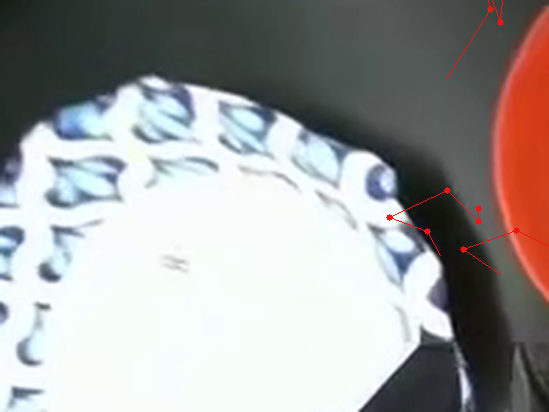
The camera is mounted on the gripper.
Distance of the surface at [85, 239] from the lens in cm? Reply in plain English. The surface at [85, 239] sits 32.5 cm from the camera.
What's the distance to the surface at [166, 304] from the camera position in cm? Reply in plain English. Judging by eye, the surface at [166, 304] is 32.4 cm from the camera.
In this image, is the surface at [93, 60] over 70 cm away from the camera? nope
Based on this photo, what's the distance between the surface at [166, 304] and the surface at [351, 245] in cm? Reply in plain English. Taking depth into account, the surface at [166, 304] and the surface at [351, 245] are 7.2 cm apart.
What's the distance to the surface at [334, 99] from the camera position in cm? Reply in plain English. Judging by eye, the surface at [334, 99] is 30.5 cm from the camera.
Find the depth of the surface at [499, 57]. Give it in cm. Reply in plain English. The range from the camera to the surface at [499, 57] is 28.2 cm.
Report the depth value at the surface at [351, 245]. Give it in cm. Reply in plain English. From the lens, the surface at [351, 245] is about 29.2 cm away.
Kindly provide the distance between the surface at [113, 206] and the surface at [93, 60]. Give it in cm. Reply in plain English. distance from the surface at [113, 206] to the surface at [93, 60] is roughly 5.8 cm
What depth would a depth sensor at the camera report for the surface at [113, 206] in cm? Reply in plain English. The surface at [113, 206] sits 31.9 cm from the camera.
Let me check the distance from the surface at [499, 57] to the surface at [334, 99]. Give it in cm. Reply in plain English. The Euclidean distance from the surface at [499, 57] to the surface at [334, 99] measures 5.6 cm.
